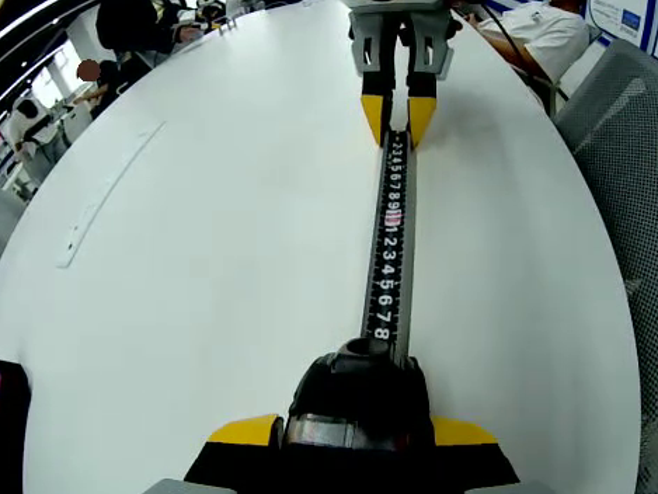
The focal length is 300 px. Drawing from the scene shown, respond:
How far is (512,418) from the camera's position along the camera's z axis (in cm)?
12.1

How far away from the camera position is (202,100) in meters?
0.457

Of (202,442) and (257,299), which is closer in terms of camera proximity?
(202,442)

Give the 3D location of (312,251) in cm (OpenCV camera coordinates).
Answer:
(-1.2, 0.3, 20.9)

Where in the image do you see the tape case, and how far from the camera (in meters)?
(352,482), 0.060 meters

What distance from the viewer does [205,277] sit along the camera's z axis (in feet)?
0.710

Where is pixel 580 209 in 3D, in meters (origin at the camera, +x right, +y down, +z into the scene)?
(0.214, -0.041, 0.188)

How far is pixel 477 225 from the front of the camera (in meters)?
0.197

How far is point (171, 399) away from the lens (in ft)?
0.538

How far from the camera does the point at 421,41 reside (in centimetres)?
19.6

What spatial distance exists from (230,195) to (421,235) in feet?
0.570

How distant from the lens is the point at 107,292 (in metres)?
0.236

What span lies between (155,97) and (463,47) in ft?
2.337

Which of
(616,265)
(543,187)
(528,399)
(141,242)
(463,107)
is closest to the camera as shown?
(528,399)

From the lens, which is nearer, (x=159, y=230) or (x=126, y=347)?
(x=126, y=347)

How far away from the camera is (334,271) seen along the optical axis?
19.6cm

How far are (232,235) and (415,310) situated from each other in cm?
15.5

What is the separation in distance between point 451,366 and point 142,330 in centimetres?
22.8
